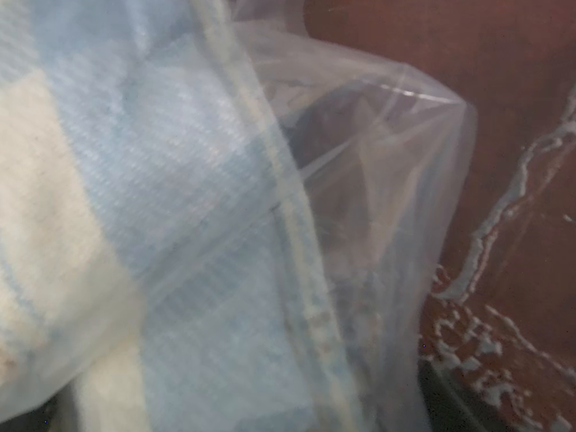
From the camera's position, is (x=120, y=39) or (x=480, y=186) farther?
(x=480, y=186)

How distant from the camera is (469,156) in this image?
0.128 m

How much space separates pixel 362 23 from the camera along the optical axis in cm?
14.4

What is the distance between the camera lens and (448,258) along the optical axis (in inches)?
5.03

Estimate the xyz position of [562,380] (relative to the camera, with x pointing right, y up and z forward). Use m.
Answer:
(0.068, -0.037, 0.116)

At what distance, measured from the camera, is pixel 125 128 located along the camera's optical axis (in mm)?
67

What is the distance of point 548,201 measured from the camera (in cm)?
12.0

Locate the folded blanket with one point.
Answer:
[19,192]

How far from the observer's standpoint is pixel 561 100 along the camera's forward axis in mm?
121

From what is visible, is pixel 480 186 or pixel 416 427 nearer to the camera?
pixel 416 427

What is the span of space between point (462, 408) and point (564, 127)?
0.079 metres

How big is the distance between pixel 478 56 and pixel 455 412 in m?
0.096

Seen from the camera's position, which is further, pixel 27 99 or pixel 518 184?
pixel 518 184

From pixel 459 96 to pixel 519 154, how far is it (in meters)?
0.023

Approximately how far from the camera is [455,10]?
0.134 m

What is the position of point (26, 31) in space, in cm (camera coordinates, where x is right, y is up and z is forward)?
(-4.9, 3.2, 6.3)

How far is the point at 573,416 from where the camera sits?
0.115m
